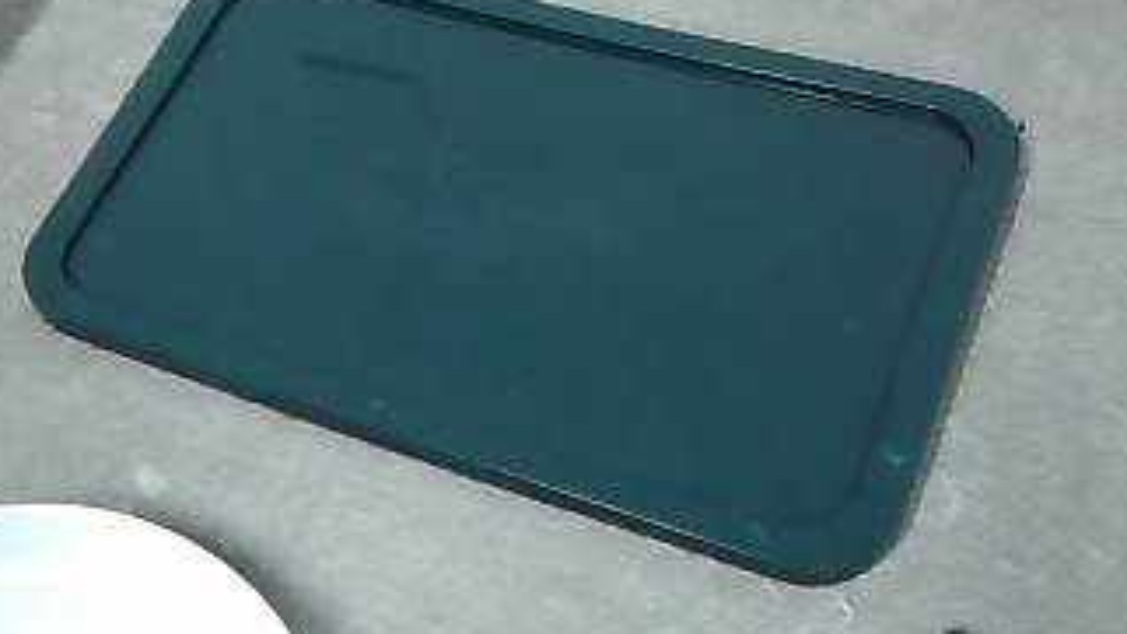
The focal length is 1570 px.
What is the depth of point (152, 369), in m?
0.466
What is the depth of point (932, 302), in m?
0.426
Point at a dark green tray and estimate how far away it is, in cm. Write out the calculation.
Pixel: (635, 274)
Opposite edges: (133, 90), (958, 361)
Span in pixels = √((958 − 133)² + (361 − 90)²) = 868 px
Physical span ≈ 26.5 cm
Distance from the camera = focal length × physical span / span in pixels = 1570 × 26.5 / 868 = 47.9 cm
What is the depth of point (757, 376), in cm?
42.5
